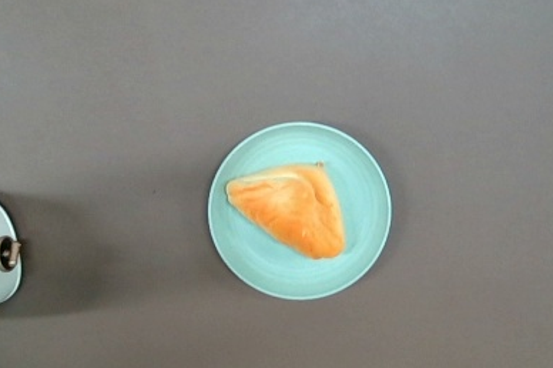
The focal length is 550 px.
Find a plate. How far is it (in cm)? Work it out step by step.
Position in the image: (275, 268)
Edges: (208, 211), (391, 211)
Span in the image = 391 − 208 = 183 px
Physical span ≈ 20.3 cm
Distance from the camera = focal length × physical span ÷ span in the image = 550 × 20.3 ÷ 183 = 61.0 cm
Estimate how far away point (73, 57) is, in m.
0.587
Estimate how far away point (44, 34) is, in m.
0.581
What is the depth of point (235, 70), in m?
0.589
